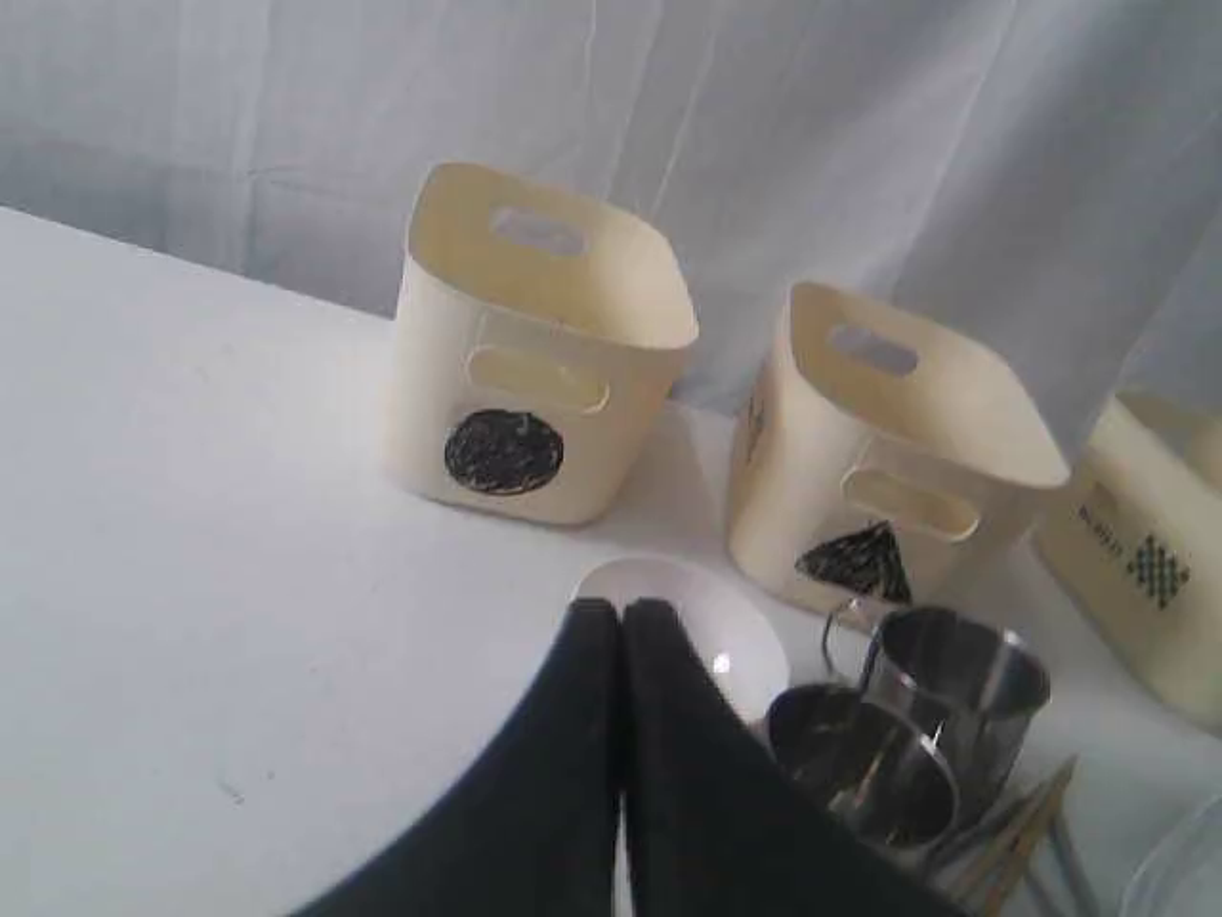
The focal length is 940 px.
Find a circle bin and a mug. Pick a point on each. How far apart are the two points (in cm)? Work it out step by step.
Circle bin: pixel (545, 325), depth ≈ 49.5 cm
Mug: pixel (961, 677), depth ≈ 51.7 cm
Difference across the image ≈ 29.5 cm
Depth difference = 51.7 - 49.5 = 2.2 cm
Straight-line distance = √(difference across the image² + depth difference²) = √(29.5² + 2.2²) = 29.6 cm
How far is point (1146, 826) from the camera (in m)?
0.532
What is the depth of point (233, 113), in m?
0.749
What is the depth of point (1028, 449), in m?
0.602
